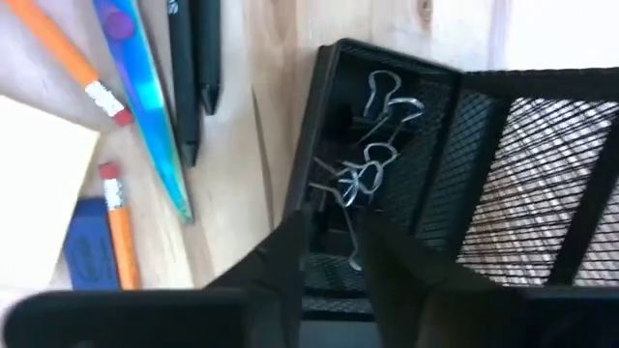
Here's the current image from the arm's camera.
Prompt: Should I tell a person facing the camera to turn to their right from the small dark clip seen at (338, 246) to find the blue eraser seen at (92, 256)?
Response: Yes

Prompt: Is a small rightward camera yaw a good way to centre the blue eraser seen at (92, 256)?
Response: No

